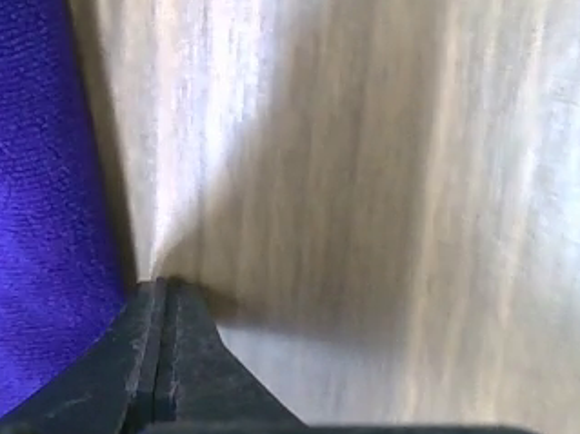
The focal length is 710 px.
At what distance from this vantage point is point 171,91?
0.431ft

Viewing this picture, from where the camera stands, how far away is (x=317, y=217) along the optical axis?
0.14 metres

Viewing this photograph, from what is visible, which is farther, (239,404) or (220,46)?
(220,46)

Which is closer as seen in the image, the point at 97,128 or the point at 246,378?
the point at 246,378

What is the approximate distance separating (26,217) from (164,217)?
1.07 inches

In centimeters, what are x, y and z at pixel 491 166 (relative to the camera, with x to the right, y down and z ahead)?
(3.4, -0.9, 12.5)

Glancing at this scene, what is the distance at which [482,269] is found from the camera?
13.3 cm

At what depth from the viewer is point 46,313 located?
14.0cm

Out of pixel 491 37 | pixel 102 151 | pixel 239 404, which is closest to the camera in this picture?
pixel 239 404

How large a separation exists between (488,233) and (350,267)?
0.03m

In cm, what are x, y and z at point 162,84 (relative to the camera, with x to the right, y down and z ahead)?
(-2.4, -2.5, 13.1)

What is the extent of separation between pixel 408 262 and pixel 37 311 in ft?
0.24

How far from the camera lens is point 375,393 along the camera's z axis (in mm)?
148

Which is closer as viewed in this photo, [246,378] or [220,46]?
[246,378]

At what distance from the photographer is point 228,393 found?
8.7 centimetres

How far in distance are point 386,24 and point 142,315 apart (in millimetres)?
63

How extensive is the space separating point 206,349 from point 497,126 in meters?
0.06

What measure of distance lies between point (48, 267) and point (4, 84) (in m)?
0.04

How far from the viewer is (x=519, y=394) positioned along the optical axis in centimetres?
14.1

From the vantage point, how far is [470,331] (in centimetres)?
13.8

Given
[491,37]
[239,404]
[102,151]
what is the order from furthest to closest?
[102,151]
[491,37]
[239,404]

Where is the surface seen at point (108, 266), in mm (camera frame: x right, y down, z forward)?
(-37, 10, 143)

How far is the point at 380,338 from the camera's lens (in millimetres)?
143
